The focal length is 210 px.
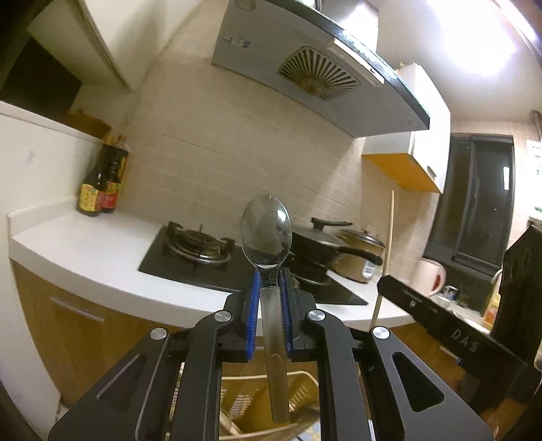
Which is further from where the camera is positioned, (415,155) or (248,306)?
(415,155)

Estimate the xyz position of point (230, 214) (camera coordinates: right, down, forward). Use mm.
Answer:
(-186, -54, 945)

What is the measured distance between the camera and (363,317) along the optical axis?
55.6 centimetres

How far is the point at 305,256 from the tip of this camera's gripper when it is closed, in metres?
0.648

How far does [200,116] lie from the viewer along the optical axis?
79.4cm

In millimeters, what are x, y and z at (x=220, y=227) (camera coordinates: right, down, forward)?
(-235, 9, 941)

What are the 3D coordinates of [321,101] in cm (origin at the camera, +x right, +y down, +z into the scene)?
(24.9, -61.0, 87.3)

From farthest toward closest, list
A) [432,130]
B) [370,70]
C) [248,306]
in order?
1. [432,130]
2. [370,70]
3. [248,306]

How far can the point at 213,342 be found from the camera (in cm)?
6.6

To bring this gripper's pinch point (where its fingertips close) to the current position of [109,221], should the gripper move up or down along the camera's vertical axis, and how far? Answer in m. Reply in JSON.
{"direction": "up", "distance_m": 0.051}

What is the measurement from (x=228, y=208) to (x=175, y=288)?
1.944ft

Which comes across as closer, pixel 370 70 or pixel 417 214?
pixel 370 70

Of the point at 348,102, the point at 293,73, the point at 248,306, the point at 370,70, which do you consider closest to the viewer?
the point at 248,306

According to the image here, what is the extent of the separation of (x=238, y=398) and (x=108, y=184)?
75.2 centimetres

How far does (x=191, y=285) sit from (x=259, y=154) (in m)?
0.700

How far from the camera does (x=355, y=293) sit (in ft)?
2.541

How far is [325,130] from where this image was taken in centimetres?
102.3

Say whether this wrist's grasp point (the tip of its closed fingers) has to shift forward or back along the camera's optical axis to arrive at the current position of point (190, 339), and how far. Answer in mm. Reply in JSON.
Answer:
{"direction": "back", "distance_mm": 63}

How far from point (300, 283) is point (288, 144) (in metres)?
0.660

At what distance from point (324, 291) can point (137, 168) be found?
0.901 m

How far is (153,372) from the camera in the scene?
47 mm

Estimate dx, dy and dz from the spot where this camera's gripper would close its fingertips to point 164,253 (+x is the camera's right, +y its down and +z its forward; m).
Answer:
(-0.289, 0.040, 0.382)

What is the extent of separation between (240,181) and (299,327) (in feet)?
2.954

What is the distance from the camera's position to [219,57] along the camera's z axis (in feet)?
2.227

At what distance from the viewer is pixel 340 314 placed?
20.95 inches

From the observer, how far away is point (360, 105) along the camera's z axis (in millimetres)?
772

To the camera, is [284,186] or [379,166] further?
[379,166]
